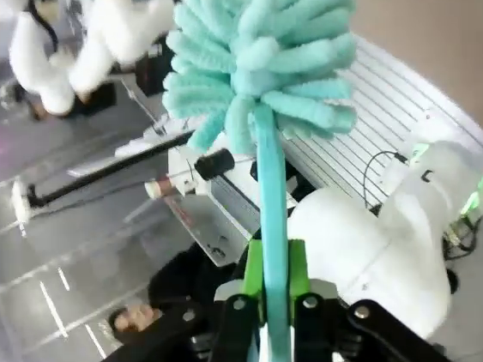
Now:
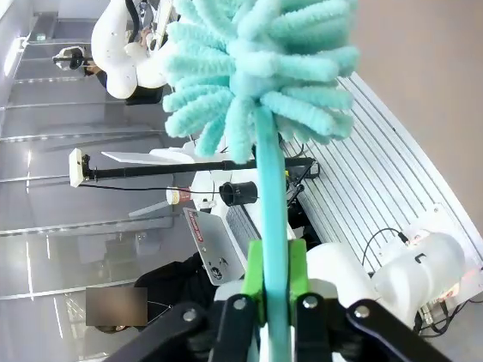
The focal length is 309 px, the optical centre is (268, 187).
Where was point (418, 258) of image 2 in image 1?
[425, 177]
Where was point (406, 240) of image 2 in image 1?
[405, 160]
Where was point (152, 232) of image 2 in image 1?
[154, 228]
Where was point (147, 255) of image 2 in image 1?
[158, 251]
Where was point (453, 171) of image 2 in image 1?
[435, 66]
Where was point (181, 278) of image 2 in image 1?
[192, 266]
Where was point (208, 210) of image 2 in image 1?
[193, 191]
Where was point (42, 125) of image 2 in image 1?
[15, 166]
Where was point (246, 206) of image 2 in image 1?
[226, 174]
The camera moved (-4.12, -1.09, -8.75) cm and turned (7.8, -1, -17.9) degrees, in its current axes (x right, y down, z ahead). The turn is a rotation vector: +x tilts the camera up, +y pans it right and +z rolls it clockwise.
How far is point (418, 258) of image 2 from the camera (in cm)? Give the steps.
Same point in image 1: (425, 177)
Lens distortion: too large to triangulate
Depth by eye ≈ 53.3 cm
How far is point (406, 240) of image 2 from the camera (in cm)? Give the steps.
Same point in image 1: (405, 160)
Lens distortion: too large to triangulate
Depth by eye ≈ 67.7 cm
